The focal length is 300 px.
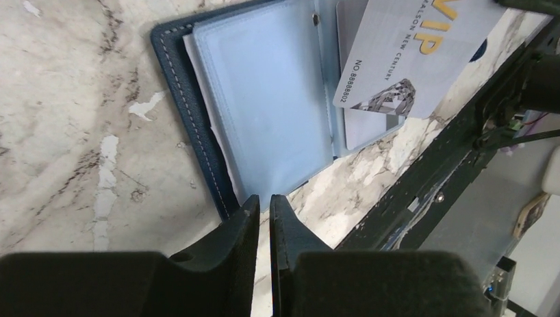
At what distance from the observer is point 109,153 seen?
0.12 metres

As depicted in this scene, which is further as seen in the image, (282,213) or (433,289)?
(282,213)

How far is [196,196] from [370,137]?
0.12 metres

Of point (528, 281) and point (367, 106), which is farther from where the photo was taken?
point (528, 281)

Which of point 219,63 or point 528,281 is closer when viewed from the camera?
point 219,63

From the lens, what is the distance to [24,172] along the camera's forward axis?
0.10m

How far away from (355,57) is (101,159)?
0.379ft

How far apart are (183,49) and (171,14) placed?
15mm

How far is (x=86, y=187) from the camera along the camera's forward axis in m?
0.12

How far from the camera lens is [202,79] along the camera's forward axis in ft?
0.39

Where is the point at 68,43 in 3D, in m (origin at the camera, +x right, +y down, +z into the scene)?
(-0.071, -0.039, 0.100)

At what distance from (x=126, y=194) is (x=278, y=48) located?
94 millimetres

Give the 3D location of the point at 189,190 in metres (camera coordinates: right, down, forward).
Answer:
(-0.044, 0.016, 0.145)

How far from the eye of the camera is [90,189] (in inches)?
4.65

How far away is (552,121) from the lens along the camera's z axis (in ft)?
1.55

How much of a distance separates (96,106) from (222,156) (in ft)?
0.17

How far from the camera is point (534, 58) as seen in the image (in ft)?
1.09

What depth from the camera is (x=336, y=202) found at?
22.1cm

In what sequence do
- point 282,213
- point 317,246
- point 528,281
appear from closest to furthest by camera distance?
point 317,246 → point 282,213 → point 528,281

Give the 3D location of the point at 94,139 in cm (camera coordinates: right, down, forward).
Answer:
(-7.1, -0.7, 11.3)

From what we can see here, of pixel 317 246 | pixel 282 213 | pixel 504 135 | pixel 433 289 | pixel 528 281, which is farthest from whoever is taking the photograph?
pixel 528 281

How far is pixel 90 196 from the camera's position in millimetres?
119

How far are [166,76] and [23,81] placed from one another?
0.146ft
